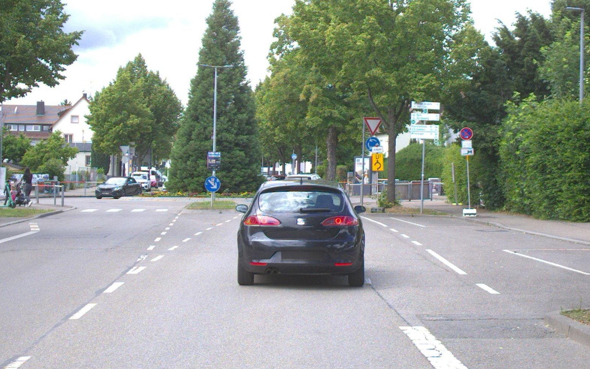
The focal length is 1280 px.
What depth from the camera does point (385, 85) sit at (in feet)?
148

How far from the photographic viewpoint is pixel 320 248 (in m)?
16.4

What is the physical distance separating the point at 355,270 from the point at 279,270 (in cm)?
99

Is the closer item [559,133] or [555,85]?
[559,133]

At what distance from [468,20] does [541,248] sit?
22.8 m

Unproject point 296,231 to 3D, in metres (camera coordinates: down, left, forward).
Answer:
(0.60, -0.01, 16.36)

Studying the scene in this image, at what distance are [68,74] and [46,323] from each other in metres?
34.5

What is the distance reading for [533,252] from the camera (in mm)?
25075

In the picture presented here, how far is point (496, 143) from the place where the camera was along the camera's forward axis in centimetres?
4566

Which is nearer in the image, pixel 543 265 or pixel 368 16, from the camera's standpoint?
pixel 543 265

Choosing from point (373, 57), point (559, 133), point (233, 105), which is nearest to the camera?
point (559, 133)

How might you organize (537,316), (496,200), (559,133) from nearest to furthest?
1. (537,316)
2. (559,133)
3. (496,200)

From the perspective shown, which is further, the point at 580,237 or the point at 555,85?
the point at 555,85

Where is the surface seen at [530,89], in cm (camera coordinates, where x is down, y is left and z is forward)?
(-342, -851, 4655)

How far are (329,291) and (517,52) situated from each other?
1241 inches

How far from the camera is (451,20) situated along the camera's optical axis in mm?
48872

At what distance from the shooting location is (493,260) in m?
22.8

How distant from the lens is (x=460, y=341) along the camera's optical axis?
39.0 ft

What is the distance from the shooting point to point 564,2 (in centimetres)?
4780

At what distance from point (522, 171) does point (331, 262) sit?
28.4 m

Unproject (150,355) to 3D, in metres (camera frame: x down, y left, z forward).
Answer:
(1.44, 1.23, 10.84)

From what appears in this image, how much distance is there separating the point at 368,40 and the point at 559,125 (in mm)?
9871

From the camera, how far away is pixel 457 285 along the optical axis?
58.6 feet
